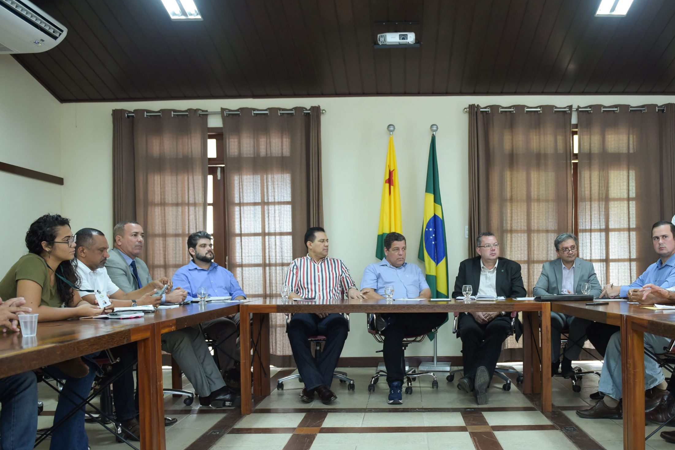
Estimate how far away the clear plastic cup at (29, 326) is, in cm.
174.2
